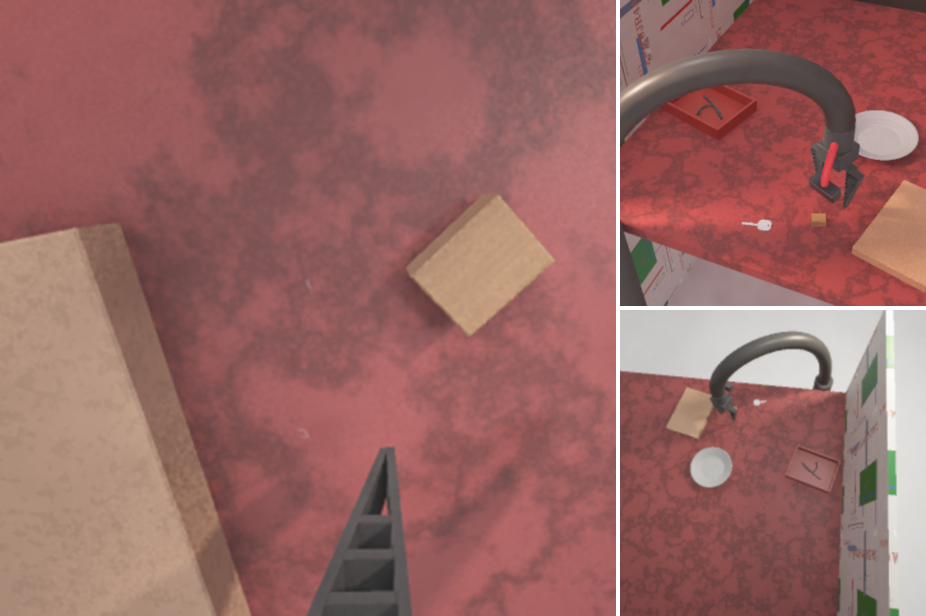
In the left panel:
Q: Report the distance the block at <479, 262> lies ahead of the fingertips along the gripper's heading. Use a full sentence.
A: Measured along the approach axis, the fingertips are short of the block at <479, 262> by 0.5 inches.
